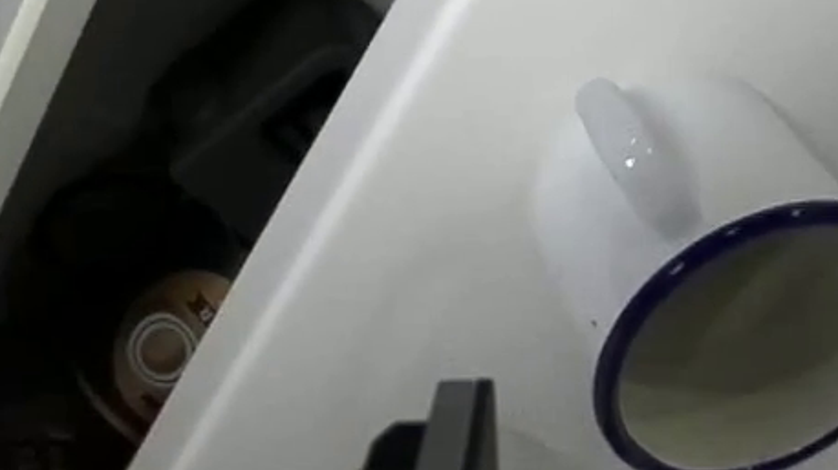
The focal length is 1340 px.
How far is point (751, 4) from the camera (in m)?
0.358
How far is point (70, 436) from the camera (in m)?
0.523
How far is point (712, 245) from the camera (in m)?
0.300
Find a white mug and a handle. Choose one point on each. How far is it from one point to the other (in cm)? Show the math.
White mug: pixel (754, 326), depth ~ 35.5 cm
Handle: pixel (648, 170), depth ~ 31.9 cm
Gap in the image plane ~ 4.8 cm
Depth gap = 35.5 - 31.9 = 3.6 cm
Straight-line distance = sqrt(gap in the image plane**2 + depth gap**2) = sqrt(4.8**2 + 3.6**2) = 6.0 cm
